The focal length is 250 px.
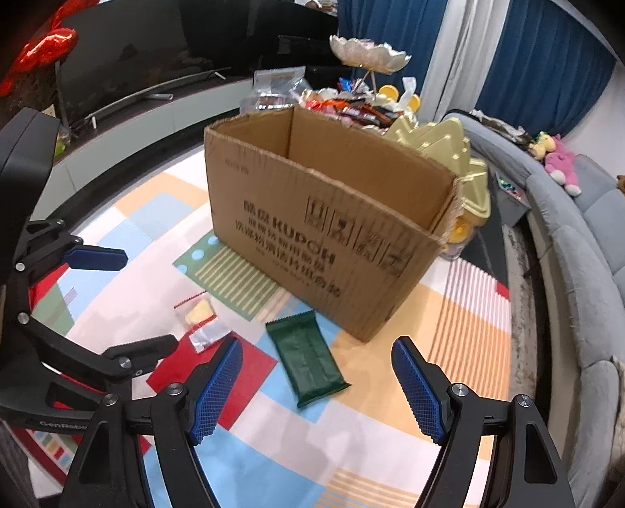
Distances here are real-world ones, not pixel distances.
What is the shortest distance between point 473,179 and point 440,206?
0.088m

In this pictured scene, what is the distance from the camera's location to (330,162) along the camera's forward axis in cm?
31.0

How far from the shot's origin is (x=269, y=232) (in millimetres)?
226

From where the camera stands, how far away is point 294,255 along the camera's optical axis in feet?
0.729

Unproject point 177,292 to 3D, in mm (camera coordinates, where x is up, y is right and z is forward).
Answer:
(-42, -158, 255)

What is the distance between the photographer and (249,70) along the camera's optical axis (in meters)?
1.378

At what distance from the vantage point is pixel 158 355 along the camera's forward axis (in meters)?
0.114

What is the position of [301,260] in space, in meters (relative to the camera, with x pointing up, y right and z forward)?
(-0.005, -0.010, 0.220)

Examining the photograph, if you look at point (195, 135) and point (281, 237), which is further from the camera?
point (195, 135)

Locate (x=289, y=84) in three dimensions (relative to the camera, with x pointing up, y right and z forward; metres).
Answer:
(0.442, -0.061, 0.530)

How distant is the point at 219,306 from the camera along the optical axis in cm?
25.3

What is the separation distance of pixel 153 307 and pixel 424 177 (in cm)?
34.1

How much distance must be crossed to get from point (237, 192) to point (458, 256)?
33.9cm

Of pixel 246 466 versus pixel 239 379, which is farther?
pixel 239 379

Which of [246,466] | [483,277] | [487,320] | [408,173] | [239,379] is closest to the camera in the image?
[246,466]

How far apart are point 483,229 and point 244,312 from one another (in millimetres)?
491

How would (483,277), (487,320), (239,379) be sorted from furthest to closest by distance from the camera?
1. (483,277)
2. (487,320)
3. (239,379)

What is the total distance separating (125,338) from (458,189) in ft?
1.245

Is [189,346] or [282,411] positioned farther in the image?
[189,346]

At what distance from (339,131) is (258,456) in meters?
0.356

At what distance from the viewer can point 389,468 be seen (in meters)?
0.155

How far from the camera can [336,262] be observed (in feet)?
0.633

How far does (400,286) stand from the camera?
0.165 m
